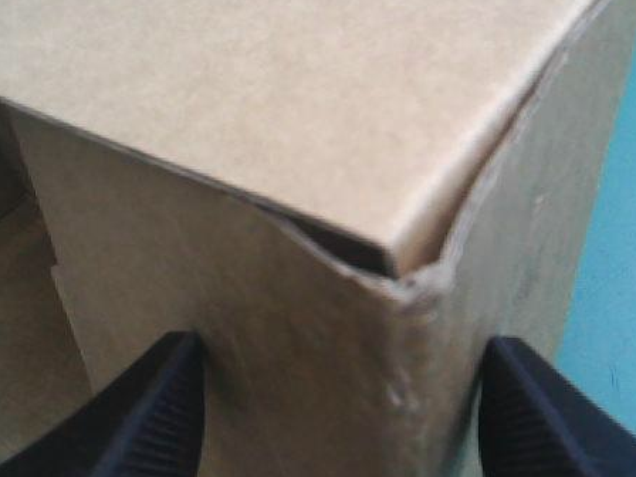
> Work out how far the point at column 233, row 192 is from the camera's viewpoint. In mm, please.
approx. 87mm
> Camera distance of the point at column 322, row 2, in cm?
approx. 11.8cm
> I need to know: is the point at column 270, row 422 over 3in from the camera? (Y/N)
Y
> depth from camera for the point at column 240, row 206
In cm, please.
approx. 8.7cm
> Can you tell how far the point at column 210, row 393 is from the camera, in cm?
approx. 12.7cm
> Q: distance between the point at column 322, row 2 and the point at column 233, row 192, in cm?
approx. 4.8cm
